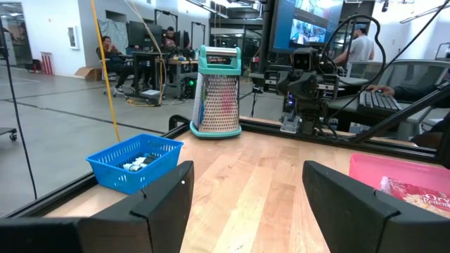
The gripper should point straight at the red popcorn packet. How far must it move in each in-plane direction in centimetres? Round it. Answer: 32 to the right, 18 down
